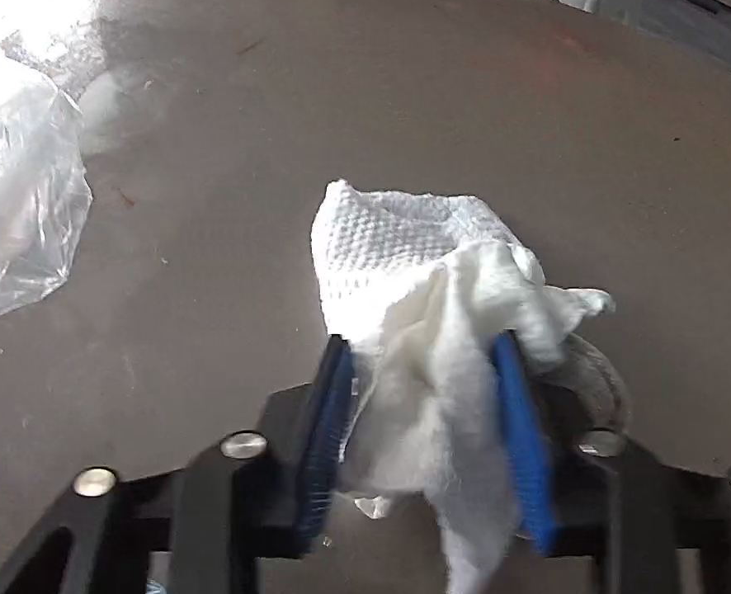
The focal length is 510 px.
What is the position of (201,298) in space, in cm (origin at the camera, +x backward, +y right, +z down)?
(-17.4, -5.8, 0.1)

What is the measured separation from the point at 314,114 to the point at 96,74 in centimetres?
14.8

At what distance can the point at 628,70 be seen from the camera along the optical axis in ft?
1.01

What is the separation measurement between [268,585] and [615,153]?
0.26 meters

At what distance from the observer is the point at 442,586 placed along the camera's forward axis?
4.84 inches

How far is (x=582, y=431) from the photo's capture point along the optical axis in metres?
0.08

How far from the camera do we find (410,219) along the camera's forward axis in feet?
0.53

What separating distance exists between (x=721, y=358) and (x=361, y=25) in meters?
0.29

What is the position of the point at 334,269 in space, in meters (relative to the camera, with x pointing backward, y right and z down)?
(-0.152, -0.009, -0.008)

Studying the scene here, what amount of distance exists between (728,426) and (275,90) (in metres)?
0.27

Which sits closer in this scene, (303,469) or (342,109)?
(303,469)

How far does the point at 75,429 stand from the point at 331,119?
0.18 m

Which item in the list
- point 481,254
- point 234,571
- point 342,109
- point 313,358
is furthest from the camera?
point 342,109

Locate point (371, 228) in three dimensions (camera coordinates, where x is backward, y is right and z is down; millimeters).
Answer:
(-155, 2, -21)

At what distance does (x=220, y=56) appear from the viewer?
0.894 ft

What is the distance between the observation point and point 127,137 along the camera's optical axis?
22.2cm

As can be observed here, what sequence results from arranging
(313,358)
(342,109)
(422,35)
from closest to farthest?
(313,358)
(342,109)
(422,35)

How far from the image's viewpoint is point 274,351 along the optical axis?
0.16 meters

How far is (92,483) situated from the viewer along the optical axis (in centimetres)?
7.1

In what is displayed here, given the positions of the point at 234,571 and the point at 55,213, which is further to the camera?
the point at 55,213

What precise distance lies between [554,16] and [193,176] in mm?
330

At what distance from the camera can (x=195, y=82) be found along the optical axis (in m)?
0.25

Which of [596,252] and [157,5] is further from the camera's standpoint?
[157,5]
